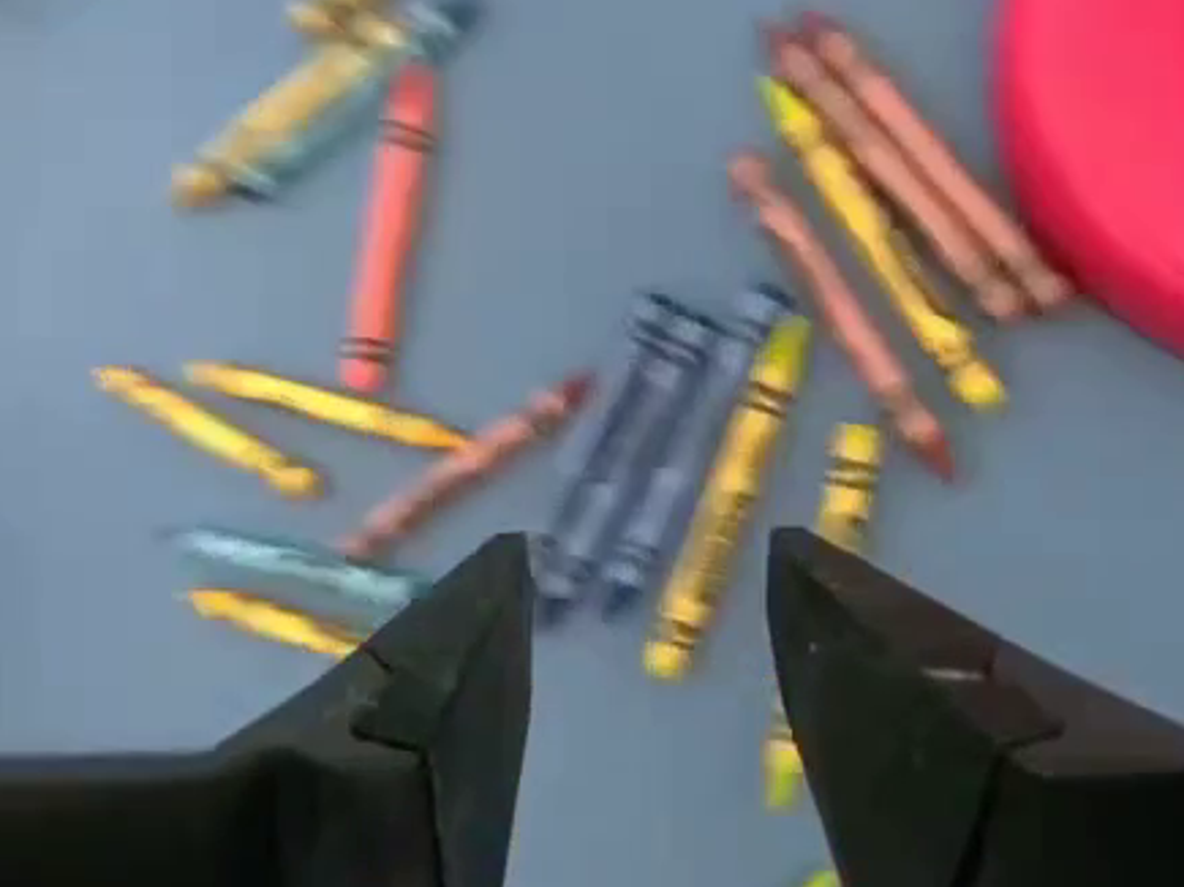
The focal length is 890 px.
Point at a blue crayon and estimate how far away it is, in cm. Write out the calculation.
Location: (760, 308)
Edge pixels: (609, 613), (773, 288)
Apparent size = √((773 − 609)² + (613 − 288)²) = 364 px
Real size ≈ 9.0 cm
Depth = focal length × real size / apparent size = 890 × 9.0 / 364 = 22.0 cm
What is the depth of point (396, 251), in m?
0.250
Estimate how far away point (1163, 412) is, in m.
0.185
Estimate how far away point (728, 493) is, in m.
0.211
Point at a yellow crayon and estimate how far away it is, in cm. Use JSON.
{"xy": [123, 382], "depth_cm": 28.1}
